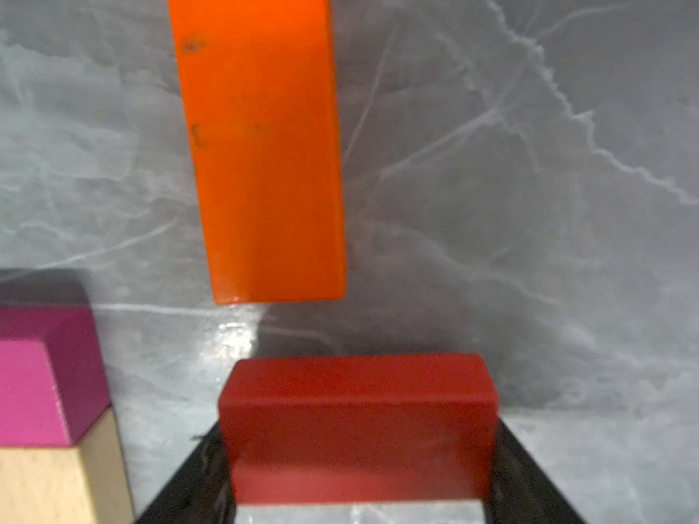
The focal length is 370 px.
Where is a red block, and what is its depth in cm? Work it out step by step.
Position in the image: (338, 429)
Edge pixels: (222, 433), (496, 425)
Apparent span = sqrt((496 - 222)**2 + (433 - 425)**2) = 274 px
Actual span ~ 6.0 cm
Distance from the camera = focal length * actual span / apparent span = 370 * 6.0 / 274 = 8.1 cm
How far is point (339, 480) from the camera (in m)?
0.085
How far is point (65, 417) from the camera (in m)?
0.091
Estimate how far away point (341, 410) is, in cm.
8.0
